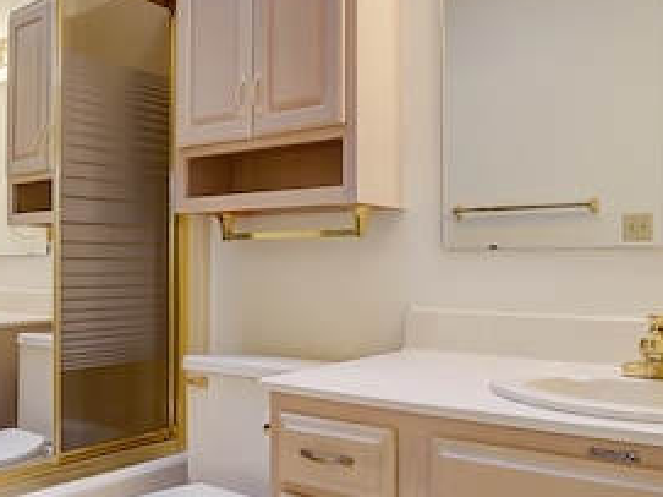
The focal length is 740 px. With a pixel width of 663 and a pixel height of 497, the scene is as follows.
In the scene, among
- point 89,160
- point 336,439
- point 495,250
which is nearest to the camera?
point 336,439

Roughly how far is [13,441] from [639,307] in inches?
70.8

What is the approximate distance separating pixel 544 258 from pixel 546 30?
54 cm

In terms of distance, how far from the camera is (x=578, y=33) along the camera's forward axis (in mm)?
1734

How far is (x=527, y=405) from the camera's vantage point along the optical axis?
1.26 m

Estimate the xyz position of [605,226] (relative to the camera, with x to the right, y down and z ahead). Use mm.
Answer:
(620, -48, 1681)

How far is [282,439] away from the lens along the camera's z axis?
1.49 meters

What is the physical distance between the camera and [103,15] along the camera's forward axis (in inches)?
93.6

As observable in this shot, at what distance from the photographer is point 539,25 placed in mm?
1789

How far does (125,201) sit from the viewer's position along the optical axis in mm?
2396

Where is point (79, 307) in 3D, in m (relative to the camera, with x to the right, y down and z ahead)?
(-0.78, 0.18, 2.28)

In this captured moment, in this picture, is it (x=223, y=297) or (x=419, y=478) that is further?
(x=223, y=297)

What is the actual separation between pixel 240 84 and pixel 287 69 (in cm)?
15

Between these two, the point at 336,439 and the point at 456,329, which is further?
the point at 456,329

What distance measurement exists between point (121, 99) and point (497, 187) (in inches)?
50.3

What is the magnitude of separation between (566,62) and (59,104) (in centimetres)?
147

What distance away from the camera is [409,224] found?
1.97m

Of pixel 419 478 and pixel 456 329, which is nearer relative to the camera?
pixel 419 478

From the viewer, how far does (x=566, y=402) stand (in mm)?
1225

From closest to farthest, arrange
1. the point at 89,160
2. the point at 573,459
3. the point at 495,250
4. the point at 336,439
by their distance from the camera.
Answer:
1. the point at 573,459
2. the point at 336,439
3. the point at 495,250
4. the point at 89,160

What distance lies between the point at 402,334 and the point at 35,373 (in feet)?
3.80

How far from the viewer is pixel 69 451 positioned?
221 centimetres

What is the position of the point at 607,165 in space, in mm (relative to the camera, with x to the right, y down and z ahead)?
(627, -187, 1689)
